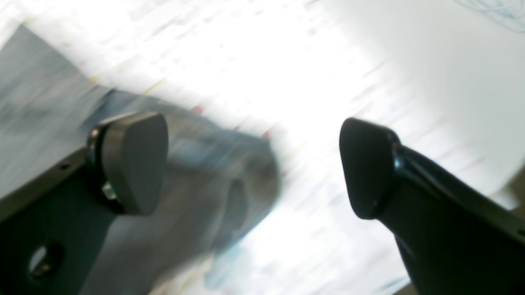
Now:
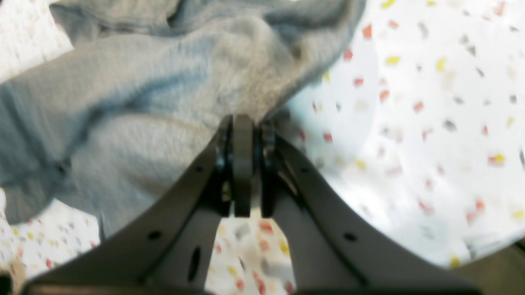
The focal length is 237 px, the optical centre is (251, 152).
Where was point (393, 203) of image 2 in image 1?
[312, 263]
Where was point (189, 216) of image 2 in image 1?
on the gripper
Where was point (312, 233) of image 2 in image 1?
on the gripper
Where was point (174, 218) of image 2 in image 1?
on the gripper
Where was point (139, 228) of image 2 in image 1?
on the gripper
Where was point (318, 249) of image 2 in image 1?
on the gripper
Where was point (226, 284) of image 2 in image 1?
out of view
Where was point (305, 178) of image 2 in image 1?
on the gripper
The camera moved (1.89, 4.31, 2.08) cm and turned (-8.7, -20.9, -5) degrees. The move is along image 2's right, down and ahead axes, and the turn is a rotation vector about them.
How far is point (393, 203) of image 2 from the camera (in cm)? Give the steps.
Match in image 1: (312, 263)
Lens distortion: small
With the camera's turn undone = (312, 263) rotated by (8.7, 20.9, 5) degrees = (401, 245)
Disparity in y = 245 - 203 = 42 px
Pixels from centre = 245 - 152 = 93 px
Depth = (focal length * move down - pixels from centre * move ahead) / disparity = (237 * 4.31 - 93 * 2.08) / 42 = (1021.47 - 193.44) / 42 = 828.03 / 42 = 19.7 cm
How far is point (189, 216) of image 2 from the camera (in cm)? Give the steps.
Match in image 1: it moves with the camera, so can't triangulate
Estimated depth: about 6.5 cm
